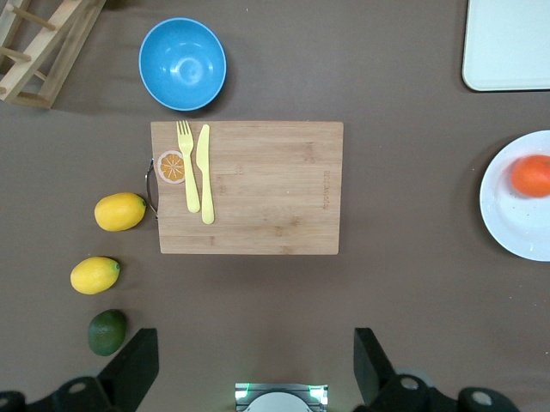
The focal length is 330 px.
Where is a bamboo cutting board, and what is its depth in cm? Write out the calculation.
Pixel: (276, 171)
Endpoints: (158, 186), (340, 188)
Size in the image = sqrt((340 - 158)^2 + (188 - 186)^2) = 182 px
Physical size ≈ 32.3 cm
Depth = focal length * physical size / size in the image = 330 * 32.3 / 182 = 58.6 cm
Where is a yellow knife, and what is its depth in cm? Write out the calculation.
Pixel: (203, 146)
Endpoints: (201, 129), (207, 223)
Size in the image = sqrt((207 - 201)^2 + (223 - 129)^2) = 94 px
Physical size ≈ 16.5 cm
Depth = focal length * physical size / size in the image = 330 * 16.5 / 94 = 57.9 cm
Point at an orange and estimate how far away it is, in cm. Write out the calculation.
Pixel: (170, 169)
Endpoints: (171, 150), (171, 183)
Size in the image = 183 - 150 = 33 px
Physical size ≈ 5.7 cm
Depth = focal length * physical size / size in the image = 330 * 5.7 / 33 = 57.0 cm
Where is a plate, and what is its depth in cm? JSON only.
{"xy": [516, 219], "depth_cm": 60.3}
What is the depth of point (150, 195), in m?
0.604
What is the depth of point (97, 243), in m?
0.626
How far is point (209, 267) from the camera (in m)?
0.634
